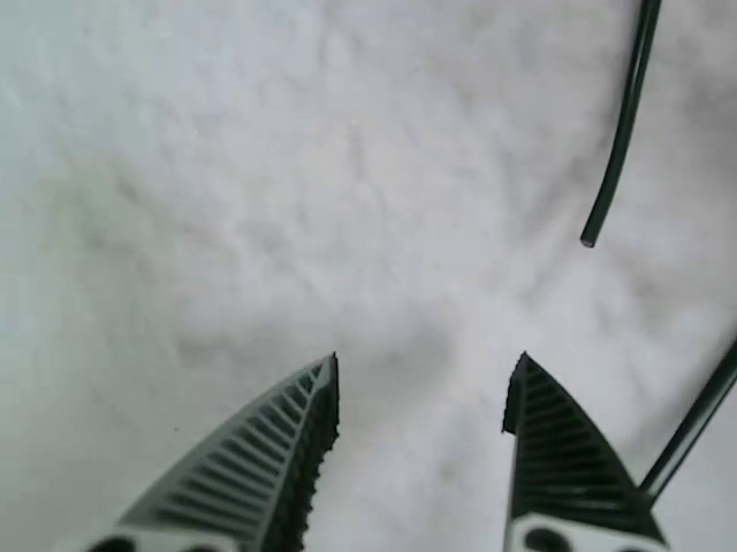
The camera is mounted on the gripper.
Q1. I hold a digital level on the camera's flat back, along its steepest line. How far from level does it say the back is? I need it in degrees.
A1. ~13 degrees.

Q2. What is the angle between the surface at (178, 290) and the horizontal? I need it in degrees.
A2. ~0 degrees.

